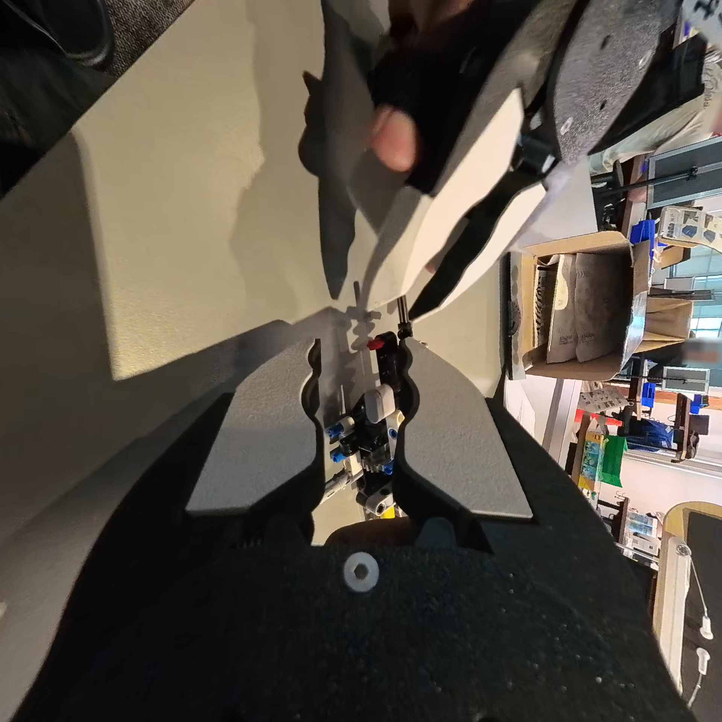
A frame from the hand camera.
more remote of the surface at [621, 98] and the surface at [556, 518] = the surface at [621, 98]
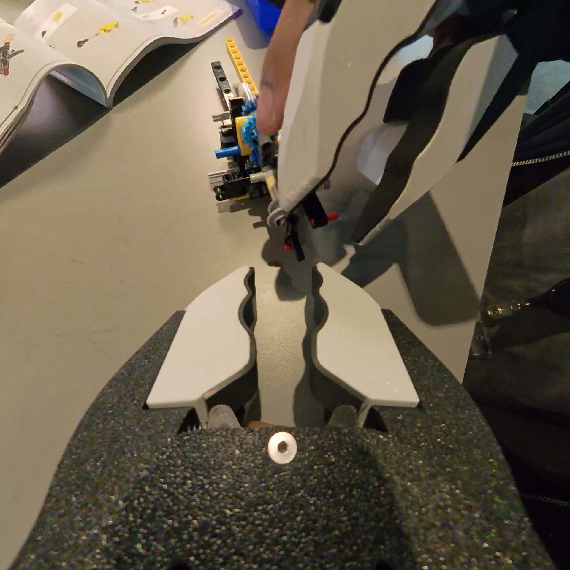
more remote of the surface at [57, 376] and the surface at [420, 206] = the surface at [420, 206]
